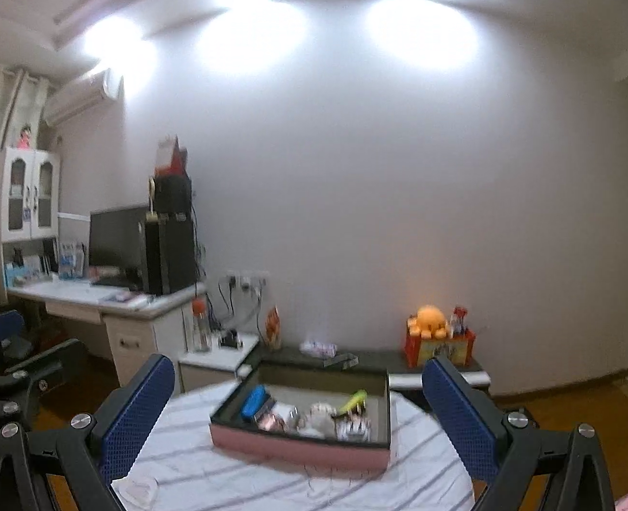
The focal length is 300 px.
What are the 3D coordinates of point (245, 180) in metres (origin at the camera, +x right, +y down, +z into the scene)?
(-0.358, -0.399, 1.512)

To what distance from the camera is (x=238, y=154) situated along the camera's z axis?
1504 millimetres

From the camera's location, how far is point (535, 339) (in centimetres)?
139.6

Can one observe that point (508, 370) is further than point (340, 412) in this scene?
Yes

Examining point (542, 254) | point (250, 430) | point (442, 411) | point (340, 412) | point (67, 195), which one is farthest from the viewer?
point (67, 195)

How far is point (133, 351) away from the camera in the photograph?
1.08 metres

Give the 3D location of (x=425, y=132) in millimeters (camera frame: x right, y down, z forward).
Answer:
(583, -645, 1383)

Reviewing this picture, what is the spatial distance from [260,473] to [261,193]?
4.427 feet

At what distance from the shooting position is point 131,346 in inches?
42.65

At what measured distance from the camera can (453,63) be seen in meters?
1.31

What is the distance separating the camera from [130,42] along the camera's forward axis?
152.8 centimetres

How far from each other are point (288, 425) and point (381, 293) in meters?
1.14

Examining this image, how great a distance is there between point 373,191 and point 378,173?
0.10 m

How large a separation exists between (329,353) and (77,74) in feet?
9.96

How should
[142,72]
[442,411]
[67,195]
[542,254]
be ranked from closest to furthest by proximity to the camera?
[442,411] → [542,254] → [142,72] → [67,195]

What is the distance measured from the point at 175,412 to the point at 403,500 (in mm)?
423

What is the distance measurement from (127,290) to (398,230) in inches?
56.59

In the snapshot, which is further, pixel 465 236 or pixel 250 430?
pixel 465 236

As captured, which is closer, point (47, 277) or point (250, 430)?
point (250, 430)

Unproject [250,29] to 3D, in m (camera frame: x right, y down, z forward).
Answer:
(-0.366, -1.415, 1.425)

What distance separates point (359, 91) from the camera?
1.40 metres

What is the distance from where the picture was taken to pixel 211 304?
159.0 cm

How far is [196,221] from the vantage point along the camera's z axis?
1.57 m
